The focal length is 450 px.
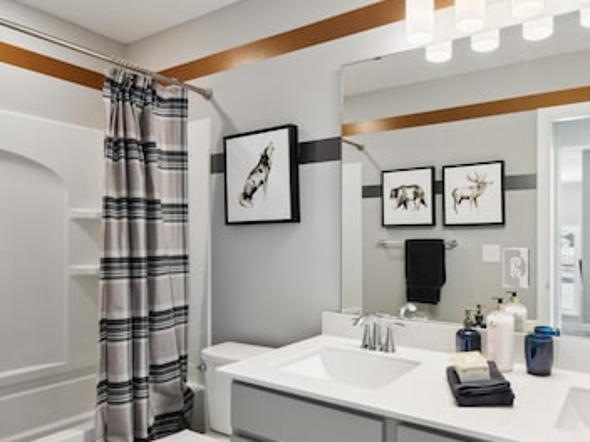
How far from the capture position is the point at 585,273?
132 centimetres

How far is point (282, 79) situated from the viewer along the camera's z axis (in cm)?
230

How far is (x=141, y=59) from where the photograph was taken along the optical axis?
10.2 ft

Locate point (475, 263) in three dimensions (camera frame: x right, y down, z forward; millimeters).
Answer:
(692, 163, 1594)

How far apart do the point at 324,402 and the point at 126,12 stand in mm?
2399

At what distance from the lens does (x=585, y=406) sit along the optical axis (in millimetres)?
1096

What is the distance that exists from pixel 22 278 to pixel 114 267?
68 cm

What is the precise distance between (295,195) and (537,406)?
143cm

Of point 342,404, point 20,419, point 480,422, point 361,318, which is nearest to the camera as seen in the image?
point 480,422

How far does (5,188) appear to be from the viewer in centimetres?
258

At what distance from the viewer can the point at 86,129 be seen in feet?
9.29

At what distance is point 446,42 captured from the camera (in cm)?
169

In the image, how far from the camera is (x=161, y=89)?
8.14ft

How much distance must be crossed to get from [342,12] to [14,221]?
75.6 inches

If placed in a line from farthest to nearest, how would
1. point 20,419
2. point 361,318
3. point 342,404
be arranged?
point 20,419 > point 361,318 > point 342,404

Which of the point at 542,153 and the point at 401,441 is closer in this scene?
the point at 401,441

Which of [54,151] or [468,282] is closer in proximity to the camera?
[468,282]

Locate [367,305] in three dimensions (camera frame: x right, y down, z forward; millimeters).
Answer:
(330, 371, 1906)

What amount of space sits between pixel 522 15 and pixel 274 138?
124cm

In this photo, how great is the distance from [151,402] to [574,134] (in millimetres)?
2201

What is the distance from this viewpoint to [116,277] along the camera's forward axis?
2.22 meters

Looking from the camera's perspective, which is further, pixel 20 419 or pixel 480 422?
pixel 20 419

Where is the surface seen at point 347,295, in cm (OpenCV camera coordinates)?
(25, 34, 199)
